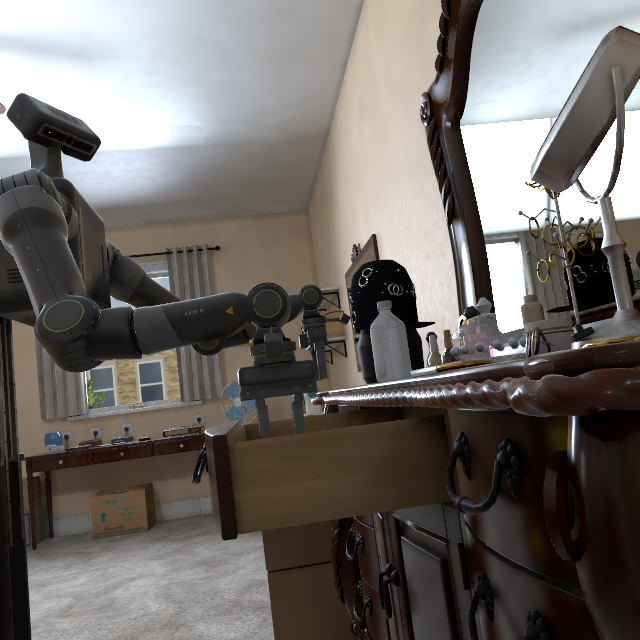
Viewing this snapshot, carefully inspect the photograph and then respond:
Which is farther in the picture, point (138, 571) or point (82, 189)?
point (82, 189)

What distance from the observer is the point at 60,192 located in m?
1.158

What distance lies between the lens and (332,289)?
14.783 feet

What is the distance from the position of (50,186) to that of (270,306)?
0.509 m

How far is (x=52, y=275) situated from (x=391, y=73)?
2.051 m

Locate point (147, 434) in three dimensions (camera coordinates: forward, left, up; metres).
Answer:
(5.475, 1.622, -1.077)

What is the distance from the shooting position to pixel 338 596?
5.908 ft

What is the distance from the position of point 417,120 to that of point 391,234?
67.7 centimetres

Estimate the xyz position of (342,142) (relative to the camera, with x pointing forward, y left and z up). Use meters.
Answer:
(3.786, -0.146, 1.154)

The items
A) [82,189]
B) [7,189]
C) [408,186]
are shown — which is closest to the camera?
[7,189]

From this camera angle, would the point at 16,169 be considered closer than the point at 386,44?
No

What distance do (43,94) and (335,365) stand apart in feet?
10.214

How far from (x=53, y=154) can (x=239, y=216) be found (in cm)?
462.3

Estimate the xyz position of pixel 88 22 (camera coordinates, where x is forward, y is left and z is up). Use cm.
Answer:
(274.8, 109.3, 140.4)

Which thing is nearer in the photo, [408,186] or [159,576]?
[408,186]

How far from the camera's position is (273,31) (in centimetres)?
299.3

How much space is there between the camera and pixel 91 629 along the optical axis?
2.773 metres

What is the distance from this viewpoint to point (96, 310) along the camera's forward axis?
2.800 ft

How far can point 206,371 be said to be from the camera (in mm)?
5498

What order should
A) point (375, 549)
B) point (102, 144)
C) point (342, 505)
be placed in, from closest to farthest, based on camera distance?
point (342, 505)
point (375, 549)
point (102, 144)

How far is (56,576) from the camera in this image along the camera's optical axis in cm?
385.2

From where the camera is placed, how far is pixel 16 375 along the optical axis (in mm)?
5426

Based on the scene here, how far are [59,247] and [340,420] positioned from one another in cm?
78.4
